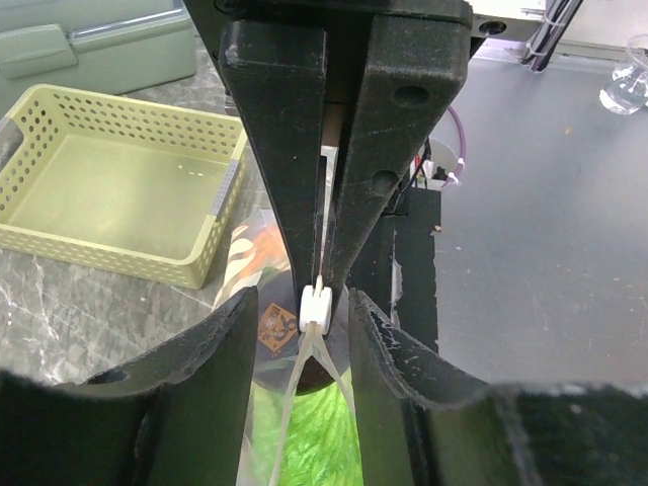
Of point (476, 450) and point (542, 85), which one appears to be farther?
point (542, 85)

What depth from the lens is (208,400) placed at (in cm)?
8.2

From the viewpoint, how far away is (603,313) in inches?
20.75

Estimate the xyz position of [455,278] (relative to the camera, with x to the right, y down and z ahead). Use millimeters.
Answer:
(161, 44, 537)

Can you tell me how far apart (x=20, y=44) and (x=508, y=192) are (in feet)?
2.16

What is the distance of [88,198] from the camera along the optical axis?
569 mm

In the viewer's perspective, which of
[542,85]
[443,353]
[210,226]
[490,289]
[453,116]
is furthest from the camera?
[542,85]

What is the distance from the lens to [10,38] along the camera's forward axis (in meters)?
0.52

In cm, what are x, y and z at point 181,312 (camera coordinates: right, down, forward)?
(-16.3, 8.0, 49.9)

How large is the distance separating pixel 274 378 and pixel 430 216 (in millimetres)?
436

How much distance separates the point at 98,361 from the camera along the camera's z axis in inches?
18.30

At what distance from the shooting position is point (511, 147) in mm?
656

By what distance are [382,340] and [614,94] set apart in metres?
0.81

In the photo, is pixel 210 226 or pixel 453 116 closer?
pixel 210 226

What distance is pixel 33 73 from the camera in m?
0.57

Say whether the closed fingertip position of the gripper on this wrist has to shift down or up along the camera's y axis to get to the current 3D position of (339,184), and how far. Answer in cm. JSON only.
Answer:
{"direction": "up", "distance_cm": 3.5}

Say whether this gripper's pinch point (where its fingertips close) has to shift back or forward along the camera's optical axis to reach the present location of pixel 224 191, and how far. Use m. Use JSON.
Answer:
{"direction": "forward", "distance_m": 0.334}

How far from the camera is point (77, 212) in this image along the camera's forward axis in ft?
1.83

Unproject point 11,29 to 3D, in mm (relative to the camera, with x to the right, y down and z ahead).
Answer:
(-387, -264, 534)

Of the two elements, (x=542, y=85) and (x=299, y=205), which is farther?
(x=542, y=85)

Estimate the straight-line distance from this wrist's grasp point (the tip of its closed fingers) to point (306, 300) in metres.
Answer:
0.002

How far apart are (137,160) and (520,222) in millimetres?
532

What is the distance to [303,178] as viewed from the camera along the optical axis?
124 millimetres

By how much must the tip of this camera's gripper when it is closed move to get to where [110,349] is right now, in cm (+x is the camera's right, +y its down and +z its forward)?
(-22.6, 9.8, 32.3)

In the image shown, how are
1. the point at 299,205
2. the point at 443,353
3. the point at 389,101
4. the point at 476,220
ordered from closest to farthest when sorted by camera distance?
the point at 389,101
the point at 299,205
the point at 443,353
the point at 476,220

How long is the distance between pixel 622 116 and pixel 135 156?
0.76m

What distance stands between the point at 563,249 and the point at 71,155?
67.8 centimetres
